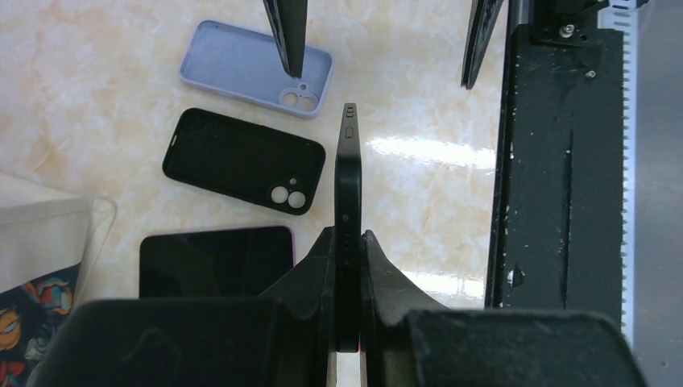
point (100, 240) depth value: 33.2 centimetres.
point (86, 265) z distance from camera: 32.7 centimetres.
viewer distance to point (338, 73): 36.7 centimetres.
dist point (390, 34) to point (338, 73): 7.3 centimetres.
